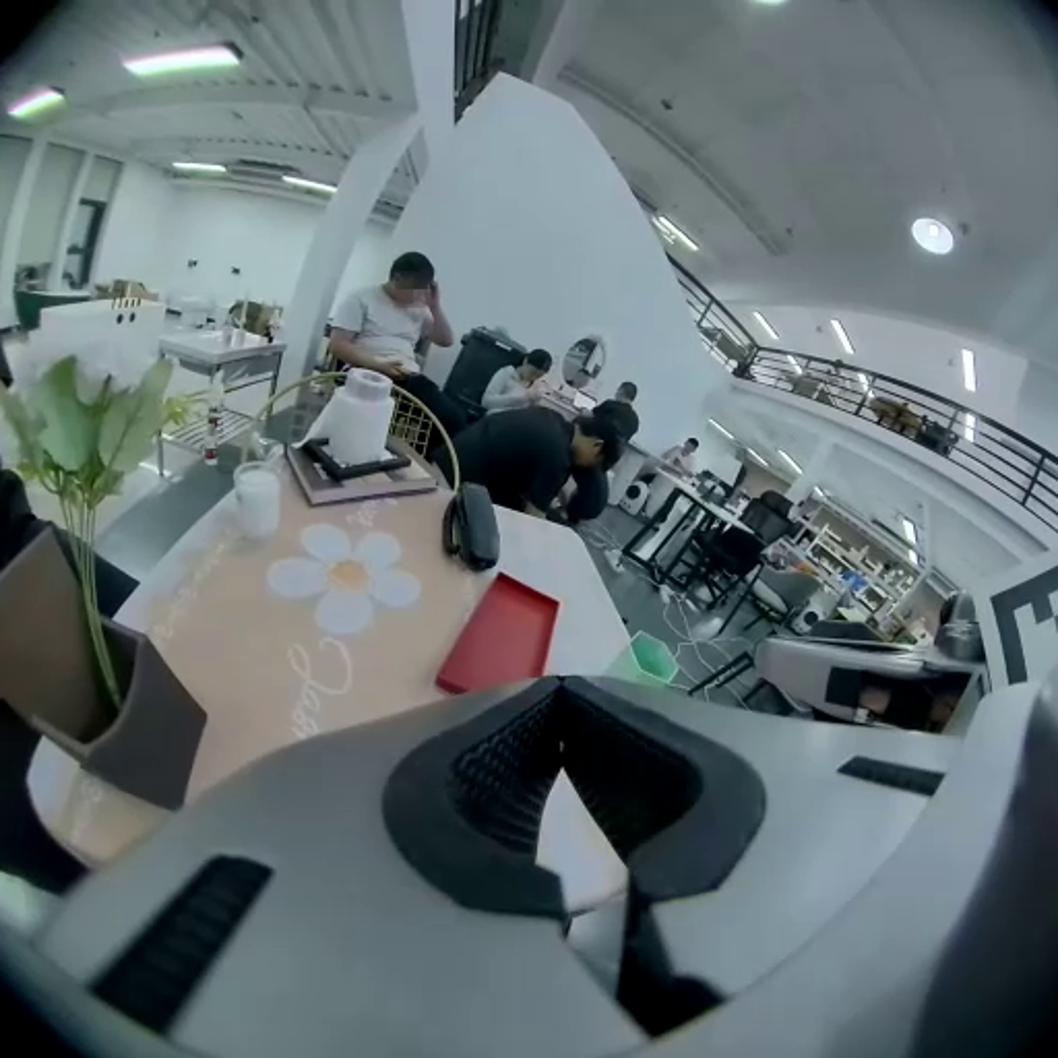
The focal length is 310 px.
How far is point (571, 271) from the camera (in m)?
2.463
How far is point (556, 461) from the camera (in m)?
1.145
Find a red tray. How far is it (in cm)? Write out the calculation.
Location: (505, 637)
Edge pixels: (466, 627), (543, 666)
Apparent size = √((543 − 466)² + (666 − 627)²) = 86 px
Actual size ≈ 10.3 cm
Distance = focal length × actual size / apparent size = 310 × 10.3 / 86 = 37.1 cm
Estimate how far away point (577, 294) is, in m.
2.607
